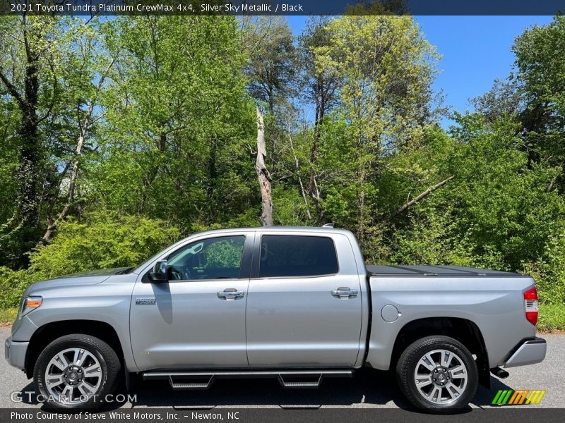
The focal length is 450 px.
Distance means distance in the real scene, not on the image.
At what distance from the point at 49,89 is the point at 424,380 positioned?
20.2 meters

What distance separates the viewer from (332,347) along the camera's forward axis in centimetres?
446

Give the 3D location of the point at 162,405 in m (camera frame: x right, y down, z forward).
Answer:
(-1.24, 2.01, 4.66)

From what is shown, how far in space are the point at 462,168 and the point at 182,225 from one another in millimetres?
12220

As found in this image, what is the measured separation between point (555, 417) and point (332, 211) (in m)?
16.1

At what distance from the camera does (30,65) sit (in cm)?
1742

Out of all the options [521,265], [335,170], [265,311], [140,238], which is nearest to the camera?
[265,311]

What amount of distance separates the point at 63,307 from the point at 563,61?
2612cm

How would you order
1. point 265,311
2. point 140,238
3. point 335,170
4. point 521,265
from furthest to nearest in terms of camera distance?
1. point 335,170
2. point 521,265
3. point 140,238
4. point 265,311

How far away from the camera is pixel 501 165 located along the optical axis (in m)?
18.5

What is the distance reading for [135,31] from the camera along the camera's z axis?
18.0 metres

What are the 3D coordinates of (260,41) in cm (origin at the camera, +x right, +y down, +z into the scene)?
(-137, -1080, 2872)

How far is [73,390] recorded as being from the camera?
4449mm

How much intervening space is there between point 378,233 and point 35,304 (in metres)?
17.6

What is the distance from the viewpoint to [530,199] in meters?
17.3

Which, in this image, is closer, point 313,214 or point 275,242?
point 275,242

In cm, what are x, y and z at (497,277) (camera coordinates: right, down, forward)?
(223, 68, 468)

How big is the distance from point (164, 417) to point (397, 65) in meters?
20.9

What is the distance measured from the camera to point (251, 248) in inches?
186

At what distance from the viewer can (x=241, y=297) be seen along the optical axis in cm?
450

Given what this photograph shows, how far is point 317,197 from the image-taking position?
2131 centimetres

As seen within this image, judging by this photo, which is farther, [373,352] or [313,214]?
[313,214]

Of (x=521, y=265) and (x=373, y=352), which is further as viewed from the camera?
(x=521, y=265)
